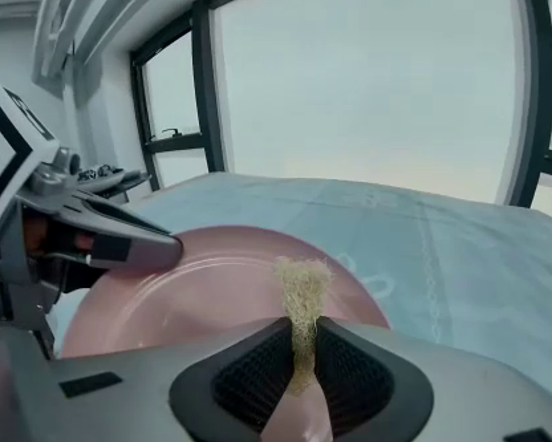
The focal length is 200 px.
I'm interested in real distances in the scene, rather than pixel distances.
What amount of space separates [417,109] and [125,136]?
211.2 centimetres

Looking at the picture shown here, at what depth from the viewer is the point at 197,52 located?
97.6cm

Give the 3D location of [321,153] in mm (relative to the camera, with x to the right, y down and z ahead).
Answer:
(231, -352, 985)

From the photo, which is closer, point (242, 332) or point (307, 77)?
point (242, 332)

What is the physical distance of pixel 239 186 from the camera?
0.710m

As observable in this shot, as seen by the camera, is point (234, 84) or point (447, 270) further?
point (234, 84)

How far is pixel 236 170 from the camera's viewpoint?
1335 mm

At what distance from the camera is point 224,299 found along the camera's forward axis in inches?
7.18

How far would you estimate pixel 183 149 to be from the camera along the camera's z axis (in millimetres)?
1439

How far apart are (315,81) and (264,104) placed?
1.021ft

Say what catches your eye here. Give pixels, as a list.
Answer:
- sponge [303, 291]

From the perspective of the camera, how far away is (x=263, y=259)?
0.189 meters

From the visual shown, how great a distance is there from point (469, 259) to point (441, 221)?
14.5cm

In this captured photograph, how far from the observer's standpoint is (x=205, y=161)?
1.387 m

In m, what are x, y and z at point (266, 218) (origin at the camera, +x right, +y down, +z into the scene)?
(-0.023, -0.006, 0.452)

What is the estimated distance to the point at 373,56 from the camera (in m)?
0.656

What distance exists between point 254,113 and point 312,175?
497 millimetres
